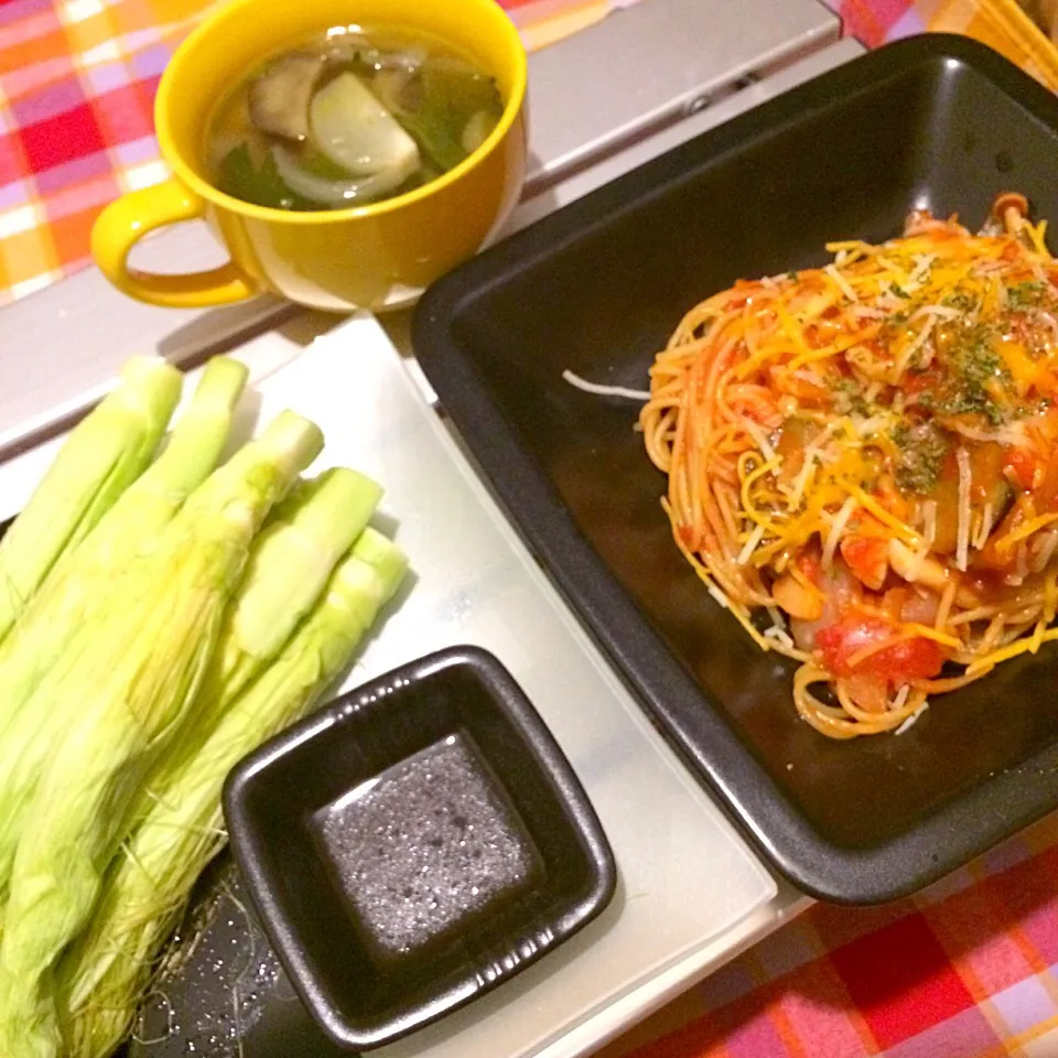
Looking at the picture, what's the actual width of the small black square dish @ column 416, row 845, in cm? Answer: 9.1 cm.
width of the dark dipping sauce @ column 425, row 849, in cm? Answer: 4.8 cm.
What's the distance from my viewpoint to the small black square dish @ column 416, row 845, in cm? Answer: 47.8 cm.
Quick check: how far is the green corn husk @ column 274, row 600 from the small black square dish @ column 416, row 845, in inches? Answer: 3.1 in.
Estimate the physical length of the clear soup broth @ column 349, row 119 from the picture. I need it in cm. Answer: 8.8 cm.
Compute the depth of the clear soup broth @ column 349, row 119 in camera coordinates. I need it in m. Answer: 0.513 m.
